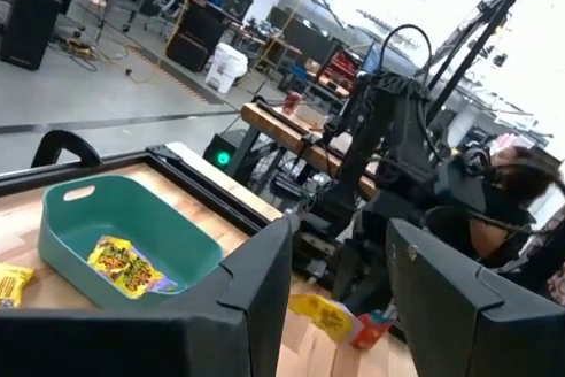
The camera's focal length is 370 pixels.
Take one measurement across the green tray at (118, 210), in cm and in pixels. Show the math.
Actual span ≈ 15.8 cm
Edge pixels: (80, 291), (157, 196)
Apparent span = √((157 − 80)² + (291 − 196)²) = 122 px
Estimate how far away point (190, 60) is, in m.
5.492
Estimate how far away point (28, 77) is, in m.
2.809
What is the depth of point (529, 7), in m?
4.275
